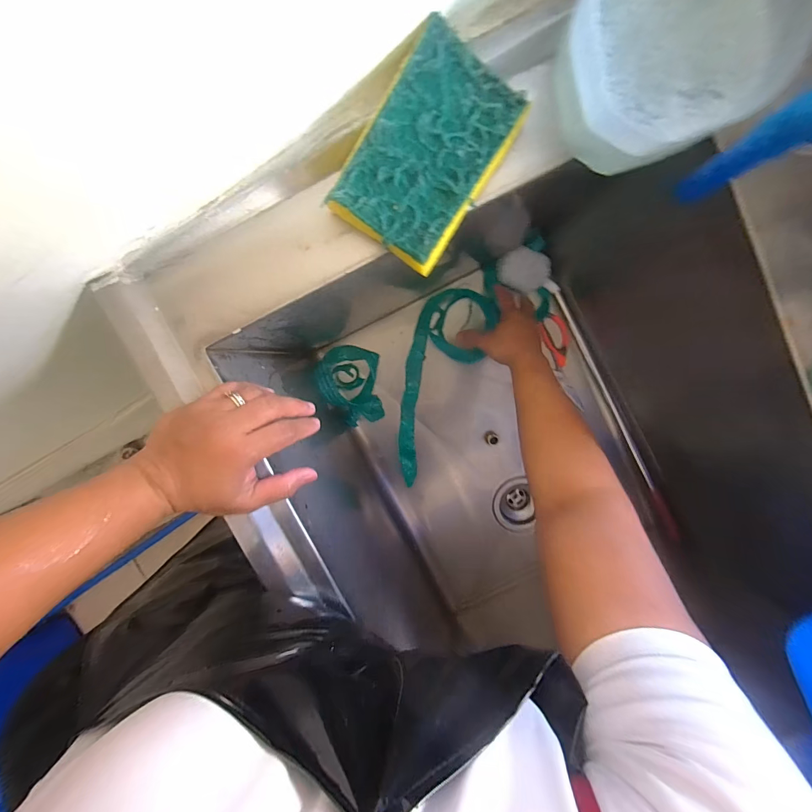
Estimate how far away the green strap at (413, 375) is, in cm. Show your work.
Opposite edges: (479, 293), (406, 486)
Real size ≈ 38.9 cm
Size in the image = √((479 − 406)² + (486 − 293)²) = 206 px
Focal length ≈ 370 px
Distance from the camera = focal length × real size ÷ size in the image = 370 × 38.9 ÷ 206 = 69.9 cm
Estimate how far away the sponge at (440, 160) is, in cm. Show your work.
Opposite edges: (480, 61), (368, 237)
Real size ≈ 15.8 cm
Size in the image = √((480 − 368)² + (237 − 61)²) = 209 px
Distance from the camera = focal length × real size ÷ size in the image = 370 × 15.8 ÷ 209 = 28.0 cm
